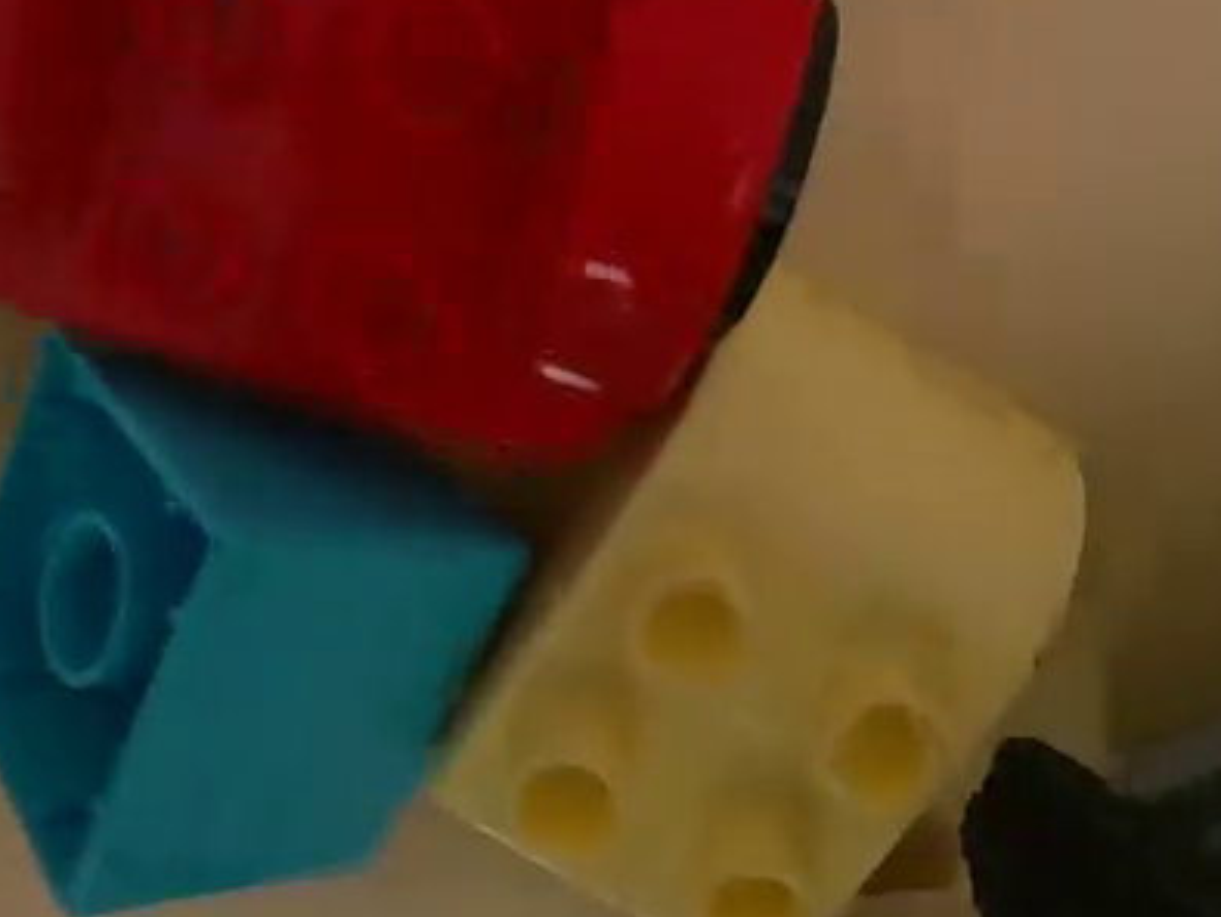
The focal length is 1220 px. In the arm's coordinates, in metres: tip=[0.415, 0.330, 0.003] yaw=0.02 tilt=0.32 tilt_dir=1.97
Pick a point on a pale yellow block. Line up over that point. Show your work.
Pale yellow block: at (788, 636)
Spot straight below the gripper: (448, 790)
Error right in the picture ≈ 0.025 m
Error up in the picture ≈ 0.014 m
Picture right, in the arm's axes = (cos(yaw), sin(yaw)) = (cos(0.02), sin(0.02)) = (1.000, 0.020)
Picture up, in the arm's axes = (-sin(yaw), cos(yaw)) = (-0.020, 1.000)
Move = error right · picture right + error up · picture up = 0.025 · (1.000, 0.020) + 0.014 · (-0.020, 1.000) = (0.025, 0.015) m
Target = tip + move = (0.415, 0.330) + (0.025, 0.015) = (0.440, 0.345) m
Distance to move = √(0.025² + 0.015²) = 0.029 m
Lined up before moving (within 0.02 m)? 0.029 ≥ 0.02, so no
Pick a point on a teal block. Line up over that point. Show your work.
Teal block: at (243, 636)
Spot straight below the gripper: (448, 790)
Error right in the picture ≈ -0.013 m
Error up in the picture ≈ 0.017 m
Picture right, in the arm's axes = (cos(yaw), sin(yaw)) = (cos(0.02), sin(0.02)) = (1.000, 0.020)
Picture up, in the arm's axes = (-sin(yaw), cos(yaw)) = (-0.020, 1.000)
Move = error right · picture right + error up · picture up = -0.013 · (1.000, 0.020) + 0.017 · (-0.020, 1.000) = (-0.013, 0.017) m
Target = tip + move = (0.415, 0.330) + (-0.013, 0.017) = (0.402, 0.347) m
Distance to move = √((-0.013)² + 0.017²) = 0.021 m
Lined up before moving (within 0.02 m)? 0.021 ≥ 0.02, so no
